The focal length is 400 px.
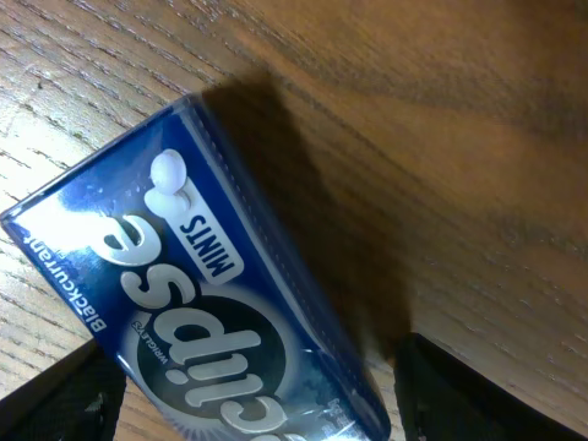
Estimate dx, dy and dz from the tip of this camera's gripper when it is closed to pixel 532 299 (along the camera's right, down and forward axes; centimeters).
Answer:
(6.4, -1.6, 0.2)

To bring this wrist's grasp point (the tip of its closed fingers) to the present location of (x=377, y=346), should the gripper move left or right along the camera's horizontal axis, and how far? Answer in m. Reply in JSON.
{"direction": "right", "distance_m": 0.029}

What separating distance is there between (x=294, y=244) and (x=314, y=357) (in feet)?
0.084

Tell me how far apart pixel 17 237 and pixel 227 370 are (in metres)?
0.042

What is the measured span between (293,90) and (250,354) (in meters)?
0.050

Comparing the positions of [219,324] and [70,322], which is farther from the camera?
[70,322]

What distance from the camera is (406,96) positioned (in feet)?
0.262

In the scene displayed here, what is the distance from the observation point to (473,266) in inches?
3.65

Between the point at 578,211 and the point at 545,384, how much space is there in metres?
0.045

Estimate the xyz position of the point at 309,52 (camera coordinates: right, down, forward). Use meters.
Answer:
(0.003, -0.032, 0.076)

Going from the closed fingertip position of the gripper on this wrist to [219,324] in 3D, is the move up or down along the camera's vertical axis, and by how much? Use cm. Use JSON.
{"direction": "up", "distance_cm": 1.7}

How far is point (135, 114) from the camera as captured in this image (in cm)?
7.7

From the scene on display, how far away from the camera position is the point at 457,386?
0.071m

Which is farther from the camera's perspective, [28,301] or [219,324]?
[28,301]

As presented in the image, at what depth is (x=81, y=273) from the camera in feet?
0.207

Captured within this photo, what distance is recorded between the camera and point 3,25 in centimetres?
7.1

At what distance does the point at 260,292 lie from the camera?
6.7 centimetres

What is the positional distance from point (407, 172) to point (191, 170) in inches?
1.83

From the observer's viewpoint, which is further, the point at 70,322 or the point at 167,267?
the point at 70,322

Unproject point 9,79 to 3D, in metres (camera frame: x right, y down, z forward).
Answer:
(-0.057, -0.028, 0.074)

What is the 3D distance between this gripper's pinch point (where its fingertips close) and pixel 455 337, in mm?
48

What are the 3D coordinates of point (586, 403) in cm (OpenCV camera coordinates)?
(7.3, 4.6, 10.7)

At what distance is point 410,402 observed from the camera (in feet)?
0.294

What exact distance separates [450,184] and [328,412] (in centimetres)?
5.2

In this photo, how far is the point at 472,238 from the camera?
9.0cm
